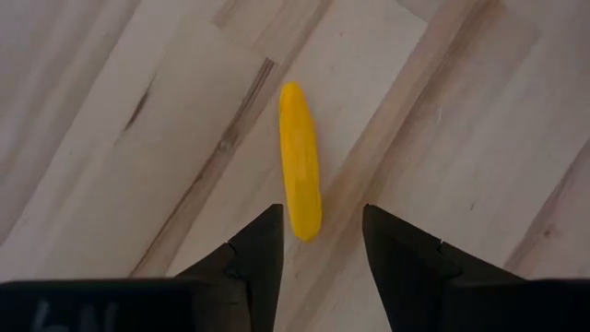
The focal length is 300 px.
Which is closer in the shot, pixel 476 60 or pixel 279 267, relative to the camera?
pixel 279 267

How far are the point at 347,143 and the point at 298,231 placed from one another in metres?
0.046

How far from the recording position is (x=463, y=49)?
0.449 feet

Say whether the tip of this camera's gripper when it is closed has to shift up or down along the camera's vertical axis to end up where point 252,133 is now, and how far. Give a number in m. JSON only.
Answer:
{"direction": "up", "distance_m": 0.035}

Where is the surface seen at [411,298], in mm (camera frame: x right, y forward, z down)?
(28, 72, 31)

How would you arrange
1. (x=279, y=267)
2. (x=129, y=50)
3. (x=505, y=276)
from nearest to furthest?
(x=505, y=276) → (x=279, y=267) → (x=129, y=50)

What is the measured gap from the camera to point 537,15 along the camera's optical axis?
0.449 feet

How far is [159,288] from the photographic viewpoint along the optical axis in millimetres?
35

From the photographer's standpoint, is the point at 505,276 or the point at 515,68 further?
the point at 515,68

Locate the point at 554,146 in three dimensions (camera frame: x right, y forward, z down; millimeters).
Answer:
(124, 142, -11)

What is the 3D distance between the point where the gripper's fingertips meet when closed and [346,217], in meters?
0.035

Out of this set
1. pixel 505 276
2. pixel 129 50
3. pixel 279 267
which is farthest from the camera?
pixel 129 50

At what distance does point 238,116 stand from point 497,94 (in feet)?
0.399

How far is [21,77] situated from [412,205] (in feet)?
0.612

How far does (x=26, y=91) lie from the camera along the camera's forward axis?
0.132 meters

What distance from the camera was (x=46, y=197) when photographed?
0.136 metres

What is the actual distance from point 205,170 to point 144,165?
2.8 centimetres

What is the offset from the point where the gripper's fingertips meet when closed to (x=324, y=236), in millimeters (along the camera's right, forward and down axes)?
(3, 32, 13)

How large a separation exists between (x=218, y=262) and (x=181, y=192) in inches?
3.24

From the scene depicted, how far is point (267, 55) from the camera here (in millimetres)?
134

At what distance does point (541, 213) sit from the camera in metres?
0.145

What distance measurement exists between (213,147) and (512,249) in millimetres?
153

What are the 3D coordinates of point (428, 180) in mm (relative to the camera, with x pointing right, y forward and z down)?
(62, 141, 6)

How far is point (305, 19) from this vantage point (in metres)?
0.134

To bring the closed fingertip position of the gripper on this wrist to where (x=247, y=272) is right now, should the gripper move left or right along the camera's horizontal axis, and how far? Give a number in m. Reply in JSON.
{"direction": "left", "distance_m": 0.020}

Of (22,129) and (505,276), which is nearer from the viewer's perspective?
(505,276)

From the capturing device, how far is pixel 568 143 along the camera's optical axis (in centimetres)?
14.2
